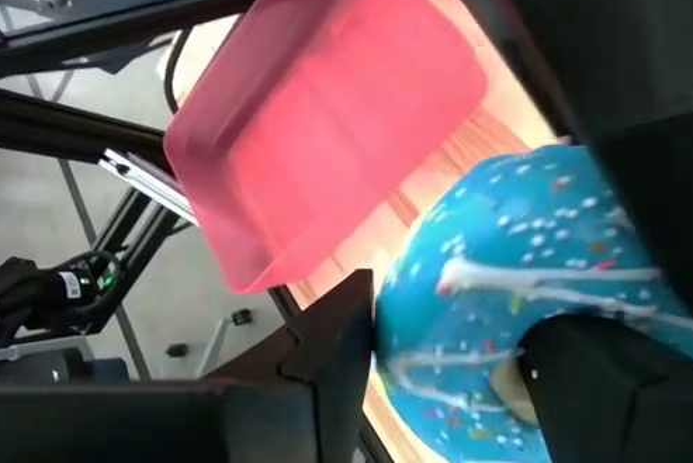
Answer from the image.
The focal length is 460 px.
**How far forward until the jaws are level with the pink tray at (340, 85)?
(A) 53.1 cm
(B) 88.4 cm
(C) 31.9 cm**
C

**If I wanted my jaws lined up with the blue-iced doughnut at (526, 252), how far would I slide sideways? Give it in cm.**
Right by 1.1 cm

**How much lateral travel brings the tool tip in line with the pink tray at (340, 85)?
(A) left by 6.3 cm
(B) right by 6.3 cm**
A

